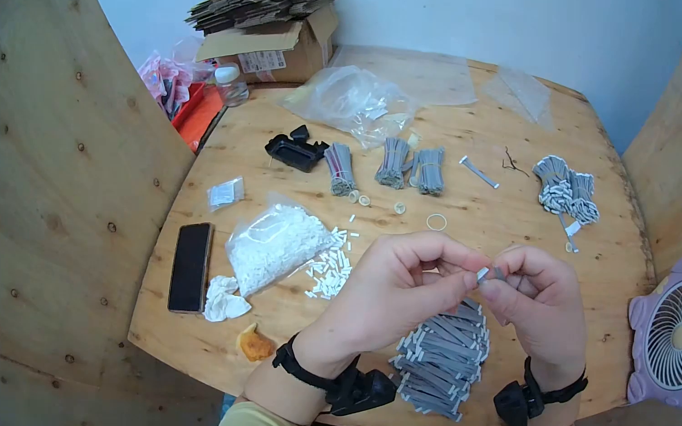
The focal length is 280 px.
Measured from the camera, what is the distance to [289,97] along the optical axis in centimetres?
63.4

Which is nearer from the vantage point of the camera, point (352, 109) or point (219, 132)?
point (352, 109)

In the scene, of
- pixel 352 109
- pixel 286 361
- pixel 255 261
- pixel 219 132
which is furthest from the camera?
pixel 219 132

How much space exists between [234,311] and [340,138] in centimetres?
37.7

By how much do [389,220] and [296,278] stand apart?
0.572 feet

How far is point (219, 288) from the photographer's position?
39.4 centimetres

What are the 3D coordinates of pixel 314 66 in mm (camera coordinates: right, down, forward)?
(-71, -370, 634)

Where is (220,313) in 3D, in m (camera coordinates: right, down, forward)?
(-0.189, 0.156, 0.386)

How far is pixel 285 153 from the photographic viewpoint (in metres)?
0.53

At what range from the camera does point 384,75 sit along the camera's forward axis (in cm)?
67.1

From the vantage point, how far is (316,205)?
47.4 cm

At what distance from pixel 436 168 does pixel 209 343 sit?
47.4 cm

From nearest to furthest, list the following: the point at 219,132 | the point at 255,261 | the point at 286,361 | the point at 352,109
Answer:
1. the point at 286,361
2. the point at 255,261
3. the point at 352,109
4. the point at 219,132

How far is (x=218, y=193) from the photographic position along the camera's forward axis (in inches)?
19.56

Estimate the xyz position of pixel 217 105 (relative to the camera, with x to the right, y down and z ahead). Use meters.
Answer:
(-0.339, -0.293, 0.665)

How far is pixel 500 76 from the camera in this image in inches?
25.31

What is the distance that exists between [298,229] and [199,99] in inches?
21.29

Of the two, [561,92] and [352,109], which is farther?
[561,92]

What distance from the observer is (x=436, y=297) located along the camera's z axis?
0.521ft

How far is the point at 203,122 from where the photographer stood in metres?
0.62

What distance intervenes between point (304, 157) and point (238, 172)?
0.14 m

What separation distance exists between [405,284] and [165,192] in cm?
54.3
